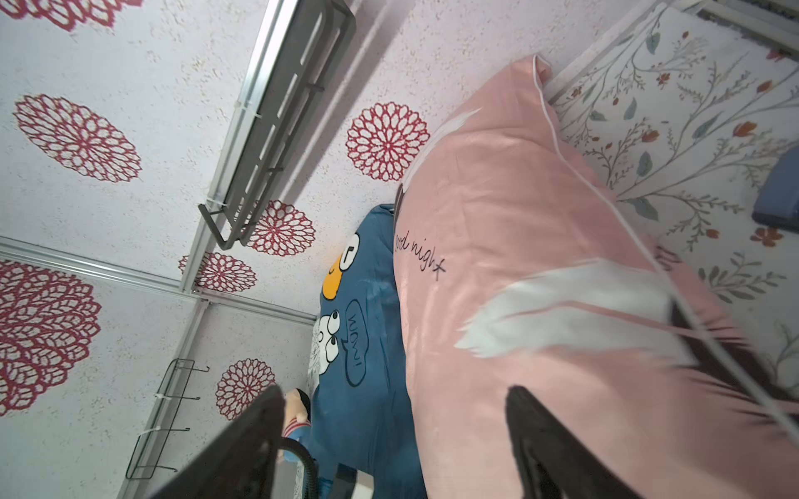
Question: Is the pink fabric at pixel column 500, row 217 located on the left relative to the gripper in this image? Format: JSON
Answer: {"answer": false}

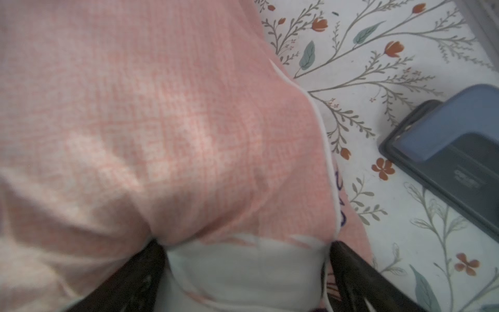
Question: Is the pink fabric at pixel column 151, row 141 located on the left relative to the gripper in this image? Format: JSON
Answer: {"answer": true}

